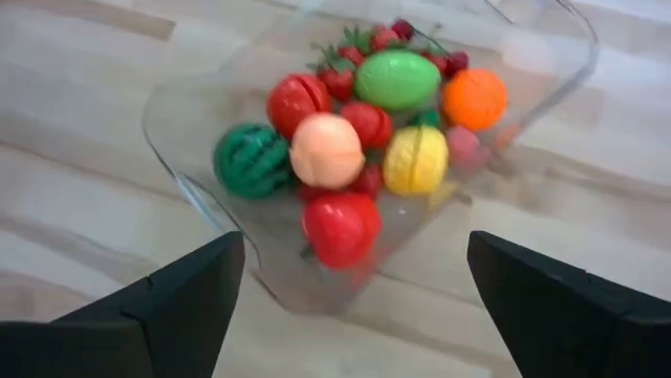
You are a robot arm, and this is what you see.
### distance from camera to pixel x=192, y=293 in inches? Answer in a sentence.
The depth is 2.8 in.

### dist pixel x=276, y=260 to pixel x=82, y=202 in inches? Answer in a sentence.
The distance is about 7.3 in.

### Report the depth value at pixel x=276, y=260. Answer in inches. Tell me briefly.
11.4 in or so.

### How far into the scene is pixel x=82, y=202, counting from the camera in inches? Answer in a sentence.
It's 12.0 in away.

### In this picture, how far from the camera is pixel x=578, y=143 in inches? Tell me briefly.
Somewhere near 12.0 in.

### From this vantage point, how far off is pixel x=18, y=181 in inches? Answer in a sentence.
I'd say 12.2 in.

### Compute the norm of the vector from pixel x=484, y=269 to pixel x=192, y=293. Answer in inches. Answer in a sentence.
It comes to 3.1 in.

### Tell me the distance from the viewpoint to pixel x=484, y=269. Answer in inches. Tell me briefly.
About 3.9 in.

